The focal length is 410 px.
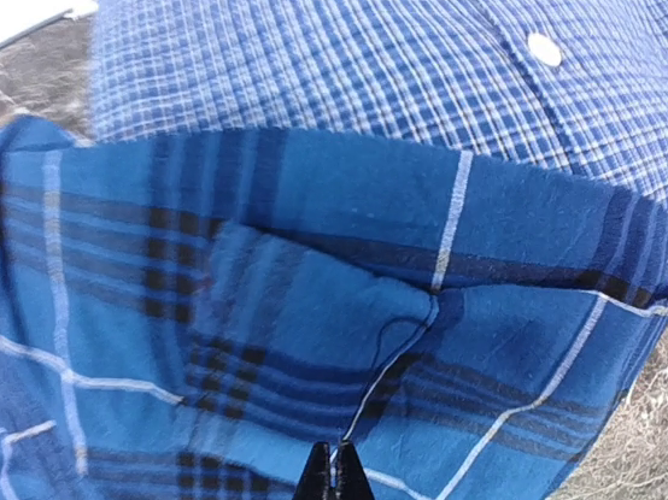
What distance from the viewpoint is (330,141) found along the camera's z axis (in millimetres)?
99

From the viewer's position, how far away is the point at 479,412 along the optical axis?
0.124m

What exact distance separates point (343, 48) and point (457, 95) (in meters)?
0.038

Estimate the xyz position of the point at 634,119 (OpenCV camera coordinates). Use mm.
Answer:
(97, -42, 104)

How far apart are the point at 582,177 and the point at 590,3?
8.6 cm

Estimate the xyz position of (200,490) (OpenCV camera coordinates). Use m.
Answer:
(-0.053, 0.096, 0.140)

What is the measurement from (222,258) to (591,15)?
157 mm

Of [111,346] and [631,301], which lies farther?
[111,346]

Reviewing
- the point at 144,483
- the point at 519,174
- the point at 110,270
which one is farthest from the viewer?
the point at 144,483

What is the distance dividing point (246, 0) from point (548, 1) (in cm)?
11.0

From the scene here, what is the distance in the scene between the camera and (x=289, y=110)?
114 mm

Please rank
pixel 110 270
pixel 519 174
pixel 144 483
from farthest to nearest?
1. pixel 144 483
2. pixel 110 270
3. pixel 519 174

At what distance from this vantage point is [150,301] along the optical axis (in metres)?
0.115

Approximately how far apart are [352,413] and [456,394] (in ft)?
0.110

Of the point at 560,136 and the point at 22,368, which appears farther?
the point at 22,368

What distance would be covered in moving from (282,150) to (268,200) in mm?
13

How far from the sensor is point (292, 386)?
12.0cm

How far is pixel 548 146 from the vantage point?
0.102m

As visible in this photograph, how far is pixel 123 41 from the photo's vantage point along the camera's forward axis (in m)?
0.124

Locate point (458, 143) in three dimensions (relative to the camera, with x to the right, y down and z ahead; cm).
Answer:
(3.3, -2.8, 10.4)

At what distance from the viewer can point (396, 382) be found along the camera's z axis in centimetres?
12.2

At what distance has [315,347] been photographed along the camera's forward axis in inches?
4.49
